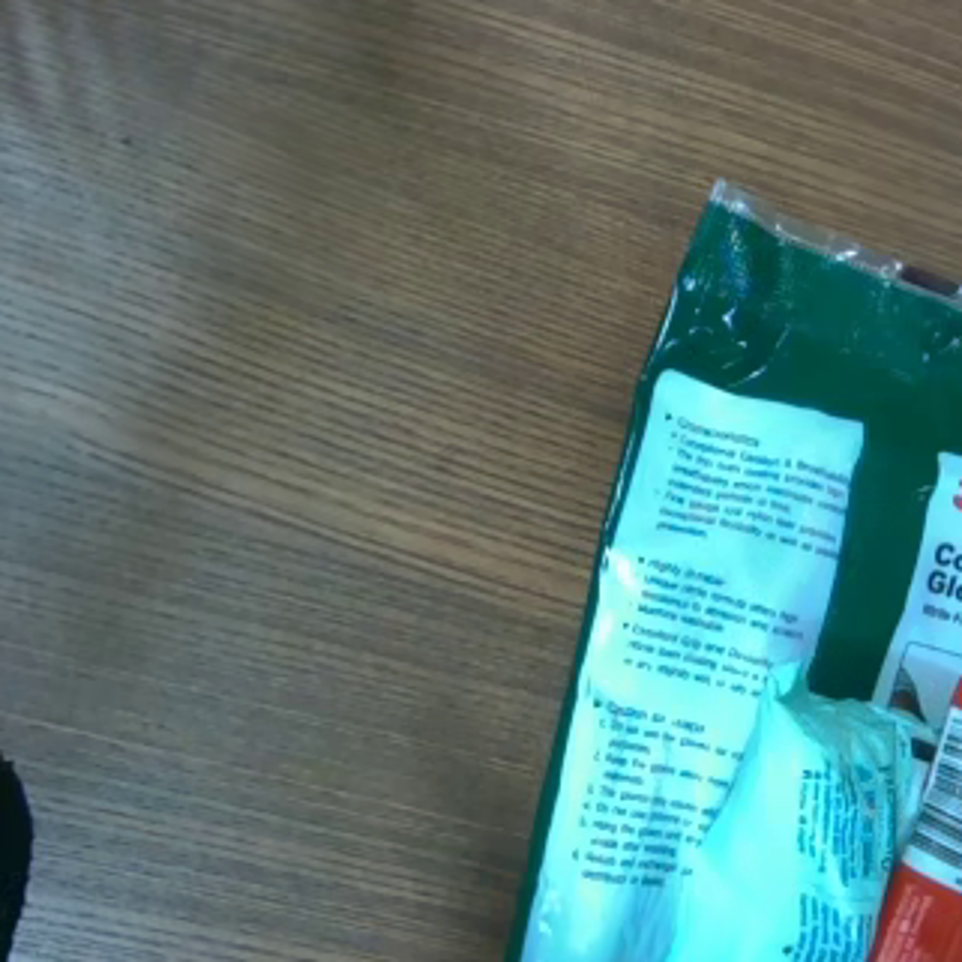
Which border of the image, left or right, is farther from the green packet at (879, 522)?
Left
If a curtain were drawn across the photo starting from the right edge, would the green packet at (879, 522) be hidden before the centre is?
Yes
